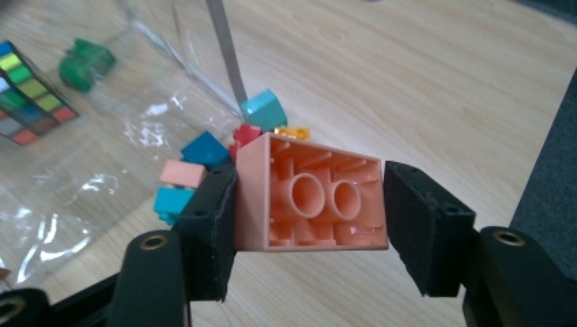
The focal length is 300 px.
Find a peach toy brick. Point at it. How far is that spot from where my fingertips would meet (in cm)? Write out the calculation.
Where the fingertips would meet: pixel (311, 181), depth ≈ 11.2 cm
Peach toy brick: pixel (310, 207), depth ≈ 9.2 cm
Ahead = object depth - fingertip depth = 9.2 - 11.2 = -2.0 cm
Right of the fingertips ≈ -0.2 cm
Down from the fingertips ≈ 0.7 cm
Distance = sqrt(ahead^2 + right^2 + down^2) = sqrt((-2.0)^2 + (-0.2)^2 + 0.7^2) = 2.1 cm
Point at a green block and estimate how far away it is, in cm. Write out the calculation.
Location: (89, 60)
Edges: (72, 86), (99, 45)
Size in pixels = sqrt((99 - 72)^2 + (86 - 45)^2) = 49 px
Real size ≈ 5.1 cm
Distance from the camera = focal length * real size / size in pixels = 300 * 5.1 / 49 = 31.2 cm
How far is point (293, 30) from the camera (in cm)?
34.5
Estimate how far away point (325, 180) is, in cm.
10.2
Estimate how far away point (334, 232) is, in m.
0.10
